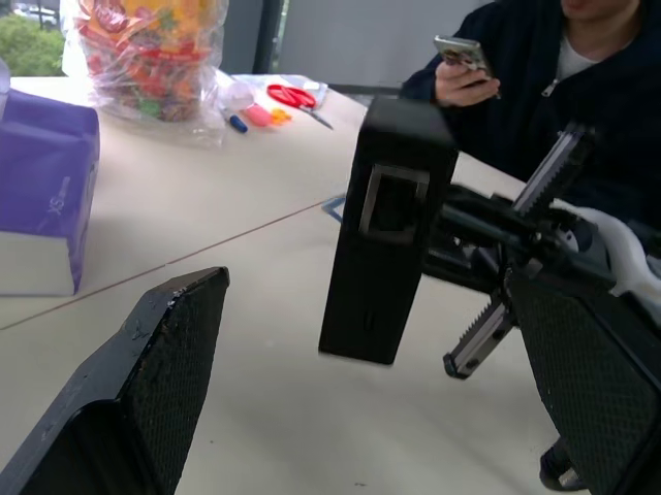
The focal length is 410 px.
Input: Say the depth of the surface at [622, 451]. Give it in m. No need to be exact.
Output: 0.06 m.
Input: depth of the surface at [290, 21]
Give it in m. No need to be exact.
Output: 0.87 m.
Input: How far is the surface at [8, 332] from me, looking through this camera? Give it in m. No need to be exact.
Output: 0.20 m.
Input: does the surface at [180, 320] exceed 0.05 m in distance from the camera
Answer yes or no.
Output: Yes.
